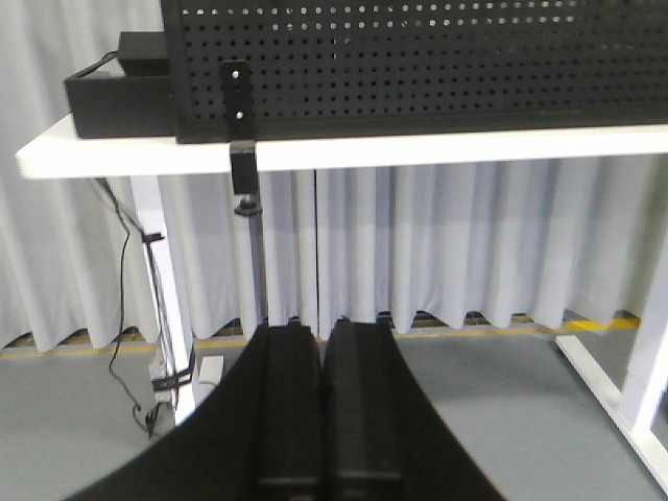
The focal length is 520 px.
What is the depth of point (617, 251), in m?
1.502
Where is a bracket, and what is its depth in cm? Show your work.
Location: (235, 72)
Edges: (234, 61), (249, 216)
Size in pixels = √((249 − 234)² + (216 − 61)²) = 156 px
True size ≈ 18.3 cm
Distance from the camera = focal length × true size ÷ size in pixels = 520 × 18.3 ÷ 156 = 61.0 cm
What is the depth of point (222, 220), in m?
1.428
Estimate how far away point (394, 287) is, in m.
1.547
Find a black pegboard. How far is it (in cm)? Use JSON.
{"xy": [339, 67], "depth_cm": 60.9}
